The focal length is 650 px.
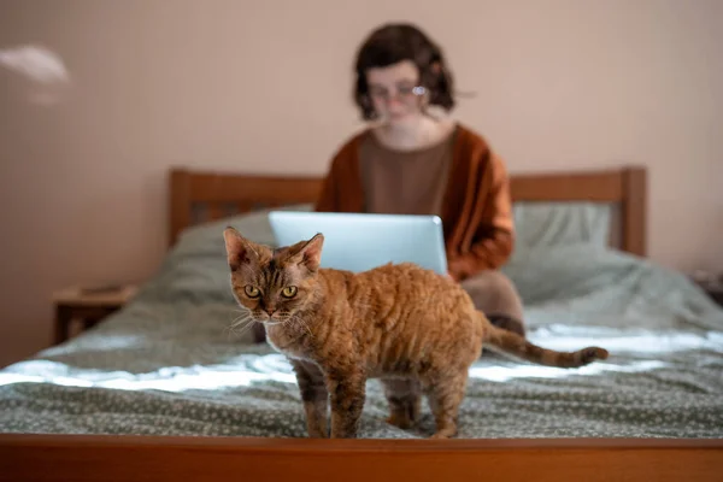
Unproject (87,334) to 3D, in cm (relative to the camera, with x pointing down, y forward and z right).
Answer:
(28, 195, -82)

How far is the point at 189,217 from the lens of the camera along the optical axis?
9.59ft

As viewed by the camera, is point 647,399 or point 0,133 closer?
point 647,399

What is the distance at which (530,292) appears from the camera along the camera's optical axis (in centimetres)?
248

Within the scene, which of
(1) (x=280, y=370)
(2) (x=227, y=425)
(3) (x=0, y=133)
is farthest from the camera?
(3) (x=0, y=133)

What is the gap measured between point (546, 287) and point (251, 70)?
1619 mm

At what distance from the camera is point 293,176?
2.99 metres

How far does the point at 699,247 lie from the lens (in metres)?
3.05

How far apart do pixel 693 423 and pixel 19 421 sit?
1204 millimetres

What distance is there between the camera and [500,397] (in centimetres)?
137

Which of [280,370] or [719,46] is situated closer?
[280,370]

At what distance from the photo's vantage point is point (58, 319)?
2604 mm

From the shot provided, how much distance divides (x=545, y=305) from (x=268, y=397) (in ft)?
4.37

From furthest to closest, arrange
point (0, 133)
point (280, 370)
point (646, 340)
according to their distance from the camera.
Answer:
point (0, 133)
point (646, 340)
point (280, 370)

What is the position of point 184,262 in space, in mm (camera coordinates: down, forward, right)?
(81, 2510, -680)

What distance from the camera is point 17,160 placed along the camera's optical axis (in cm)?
290

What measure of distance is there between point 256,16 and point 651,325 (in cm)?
210

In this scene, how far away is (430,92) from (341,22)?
1.23 meters

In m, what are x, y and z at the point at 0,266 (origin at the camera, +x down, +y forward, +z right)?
(0.12, 2.92, -1.62)

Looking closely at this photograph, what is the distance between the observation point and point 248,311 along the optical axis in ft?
3.01

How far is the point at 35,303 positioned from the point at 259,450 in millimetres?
2590

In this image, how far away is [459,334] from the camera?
110 cm

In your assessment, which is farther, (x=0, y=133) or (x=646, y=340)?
(x=0, y=133)
